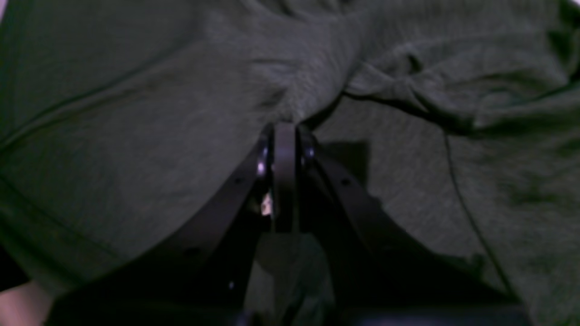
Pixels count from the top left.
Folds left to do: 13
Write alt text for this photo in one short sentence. A black gripper reaches down to a fold in dark, rumpled fabric.
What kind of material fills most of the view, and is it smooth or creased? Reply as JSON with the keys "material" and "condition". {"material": "fabric", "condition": "creased"}
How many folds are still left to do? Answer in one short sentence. There are 13 folds left to do.
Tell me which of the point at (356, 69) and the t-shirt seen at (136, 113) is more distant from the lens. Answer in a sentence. Of the two, the point at (356, 69) and the t-shirt seen at (136, 113), the farther is the t-shirt seen at (136, 113).
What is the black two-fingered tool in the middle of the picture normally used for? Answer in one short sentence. It is used for gripping and picking things up.
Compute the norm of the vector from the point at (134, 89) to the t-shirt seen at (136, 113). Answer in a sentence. In the real scene, the point at (134, 89) and the t-shirt seen at (136, 113) are separated by 2 centimetres, point to point.
